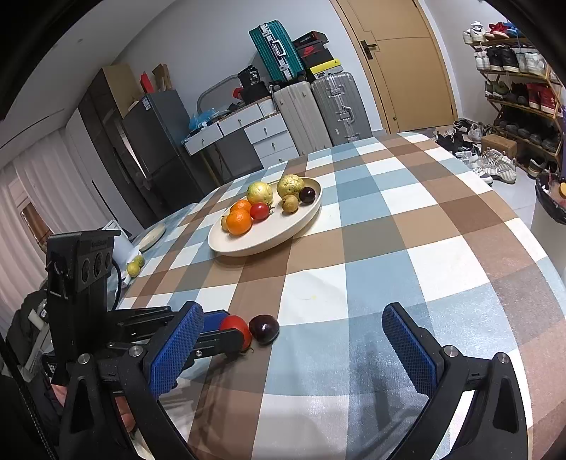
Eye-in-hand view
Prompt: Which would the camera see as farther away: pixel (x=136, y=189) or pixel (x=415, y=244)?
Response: pixel (x=136, y=189)

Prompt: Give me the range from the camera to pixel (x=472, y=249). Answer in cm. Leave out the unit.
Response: 15.7

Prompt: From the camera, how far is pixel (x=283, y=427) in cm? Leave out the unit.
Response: 11.2

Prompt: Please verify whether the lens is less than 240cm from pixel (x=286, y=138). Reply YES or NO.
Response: YES

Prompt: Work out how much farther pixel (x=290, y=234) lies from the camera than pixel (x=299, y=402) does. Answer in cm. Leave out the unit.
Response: 14.1

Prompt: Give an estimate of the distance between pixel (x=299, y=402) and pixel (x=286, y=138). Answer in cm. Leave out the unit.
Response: 187.0

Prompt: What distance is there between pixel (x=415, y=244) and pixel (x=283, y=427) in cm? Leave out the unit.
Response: 20.2

